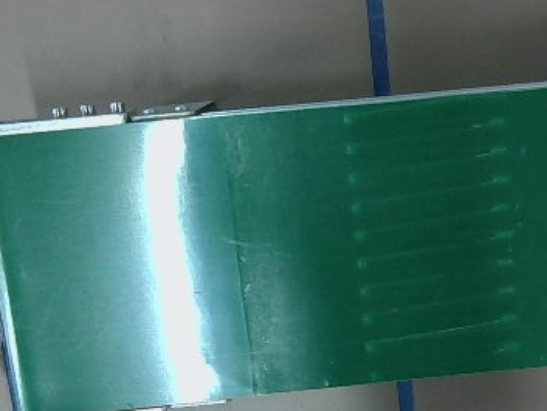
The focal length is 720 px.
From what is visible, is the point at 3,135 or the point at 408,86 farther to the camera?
the point at 408,86

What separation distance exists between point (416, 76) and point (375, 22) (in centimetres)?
4.0

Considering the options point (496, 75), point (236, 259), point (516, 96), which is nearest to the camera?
point (516, 96)

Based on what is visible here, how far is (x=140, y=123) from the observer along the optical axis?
0.363 metres

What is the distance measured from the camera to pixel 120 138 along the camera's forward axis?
0.365 metres

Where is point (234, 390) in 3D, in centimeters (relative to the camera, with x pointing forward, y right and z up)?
(38.4, -2.0, -9.6)

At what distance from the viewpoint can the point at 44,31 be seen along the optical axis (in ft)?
1.396

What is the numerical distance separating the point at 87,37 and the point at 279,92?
115 mm

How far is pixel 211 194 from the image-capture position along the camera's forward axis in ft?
1.208

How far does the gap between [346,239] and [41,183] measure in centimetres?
15.5

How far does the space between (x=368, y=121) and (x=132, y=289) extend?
0.148 metres

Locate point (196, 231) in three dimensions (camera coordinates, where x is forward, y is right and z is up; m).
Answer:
(0.372, -0.039, -0.013)

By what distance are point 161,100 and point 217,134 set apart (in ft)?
0.266

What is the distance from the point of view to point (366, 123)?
35.6 centimetres

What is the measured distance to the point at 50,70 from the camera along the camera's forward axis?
43.0 cm

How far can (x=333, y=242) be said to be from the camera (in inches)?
14.52

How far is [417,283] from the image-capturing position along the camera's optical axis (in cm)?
36.9

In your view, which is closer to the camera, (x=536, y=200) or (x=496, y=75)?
(x=536, y=200)

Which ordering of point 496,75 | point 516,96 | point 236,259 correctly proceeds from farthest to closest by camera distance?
point 496,75, point 236,259, point 516,96

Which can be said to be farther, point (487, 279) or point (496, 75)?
point (496, 75)

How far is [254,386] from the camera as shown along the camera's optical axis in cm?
38.4

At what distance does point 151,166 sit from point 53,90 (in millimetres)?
105

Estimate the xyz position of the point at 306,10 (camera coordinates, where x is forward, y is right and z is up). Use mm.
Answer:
(413, 19, 114)
